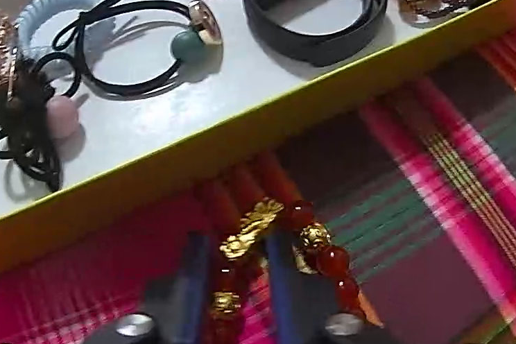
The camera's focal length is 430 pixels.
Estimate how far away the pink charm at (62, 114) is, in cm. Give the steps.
Actual span ≈ 1.6 cm
Edge pixels: (60, 95), (65, 139)
Apparent span = √((65 - 60)² + (139 - 95)²) = 44 px
Distance = focal length · actual span / apparent span = 430 · 1.6 / 44 = 15.6 cm
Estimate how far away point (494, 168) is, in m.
0.141
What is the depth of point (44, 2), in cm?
19.0
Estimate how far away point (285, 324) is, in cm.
8.2
